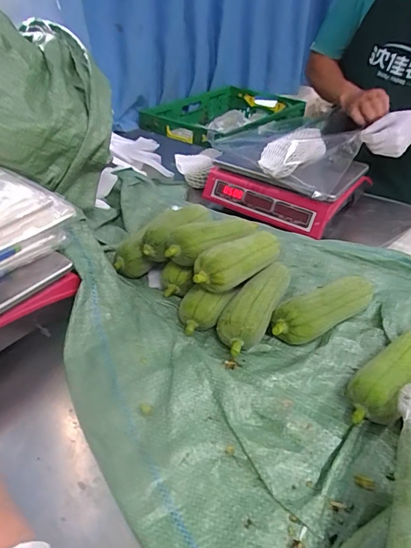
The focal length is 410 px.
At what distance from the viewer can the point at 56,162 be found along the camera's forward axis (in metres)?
0.659

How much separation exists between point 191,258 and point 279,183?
1.158ft

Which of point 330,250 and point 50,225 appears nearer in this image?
point 50,225

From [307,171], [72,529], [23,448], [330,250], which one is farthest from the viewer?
[307,171]

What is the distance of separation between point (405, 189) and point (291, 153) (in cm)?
58.3

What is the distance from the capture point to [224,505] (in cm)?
42.8

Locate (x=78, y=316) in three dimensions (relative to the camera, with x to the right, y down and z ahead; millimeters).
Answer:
(-182, 60, 591)

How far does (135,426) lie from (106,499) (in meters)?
0.085

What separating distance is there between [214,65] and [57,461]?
62.84 inches

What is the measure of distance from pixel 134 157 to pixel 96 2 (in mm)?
458

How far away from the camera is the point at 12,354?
563 millimetres

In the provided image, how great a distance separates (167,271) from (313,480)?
0.358 m

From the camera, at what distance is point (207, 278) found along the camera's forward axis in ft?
1.895

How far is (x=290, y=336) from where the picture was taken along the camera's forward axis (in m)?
0.593

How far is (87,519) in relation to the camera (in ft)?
1.353

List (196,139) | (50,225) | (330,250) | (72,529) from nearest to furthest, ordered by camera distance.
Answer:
(72,529), (50,225), (330,250), (196,139)

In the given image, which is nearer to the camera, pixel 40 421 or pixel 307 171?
pixel 40 421

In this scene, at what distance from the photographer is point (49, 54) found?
2.147ft

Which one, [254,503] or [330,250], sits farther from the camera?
[330,250]

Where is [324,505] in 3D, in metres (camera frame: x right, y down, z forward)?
(0.121, 0.235, 0.419)

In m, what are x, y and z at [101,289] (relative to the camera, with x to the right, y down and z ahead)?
(-0.162, 0.025, 0.646)

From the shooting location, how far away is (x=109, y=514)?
0.416 meters

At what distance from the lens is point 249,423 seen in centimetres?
49.5
